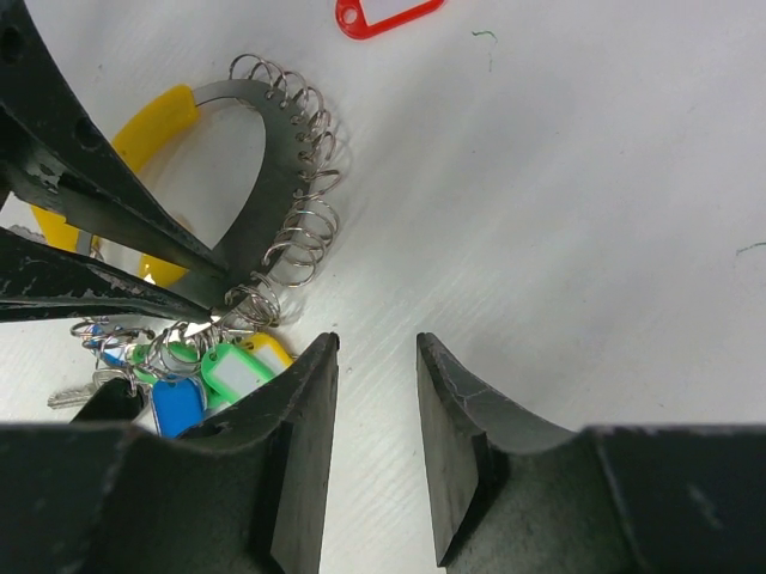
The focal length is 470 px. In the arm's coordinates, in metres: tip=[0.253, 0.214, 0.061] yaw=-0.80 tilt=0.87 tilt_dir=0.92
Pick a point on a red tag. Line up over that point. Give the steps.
Red tag: at (363, 18)
Spot straight below the gripper: (399, 324)
Gap right in the picture ~ -0.015 m
Gap up in the picture ~ 0.128 m
Picture right, in the arm's axes = (cos(yaw), sin(yaw)) = (cos(-0.80), sin(-0.80)) = (0.697, -0.717)
Picture up, in the arm's axes = (-sin(yaw), cos(yaw)) = (0.717, 0.697)
Move = gap right * picture right + gap up * picture up = -0.015 * (0.697, -0.717) + 0.128 * (0.717, 0.697) = (0.081, 0.100) m
New position = tip + move = (0.253, 0.214) + (0.081, 0.100) = (0.334, 0.314) m
Length of the move = sqrt(0.081**2 + 0.100**2) = 0.129 m
Lined up before moving (within 0.02 m)? 0.129 >= 0.02, so no
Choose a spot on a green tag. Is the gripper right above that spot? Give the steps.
Green tag: at (232, 371)
Spot straight below the gripper: (399, 324)
Gap right in the picture ~ -0.074 m
Gap up in the picture ~ -0.022 m
Picture right, in the arm's axes = (cos(yaw), sin(yaw)) = (cos(-0.80), sin(-0.80)) = (0.697, -0.717)
Picture up, in the arm's axes = (-sin(yaw), cos(yaw)) = (0.717, 0.697)
Move = gap right * picture right + gap up * picture up = -0.074 * (0.697, -0.717) + (-0.022) * (0.717, 0.697) = (-0.067, 0.038) m
New position = tip + move = (0.253, 0.214) + (-0.067, 0.038) = (0.186, 0.252) m
Length of the move = sqrt((-0.067)**2 + 0.038**2) = 0.077 m
Lined up (within 0.02 m)? 0.077 >= 0.02, so no
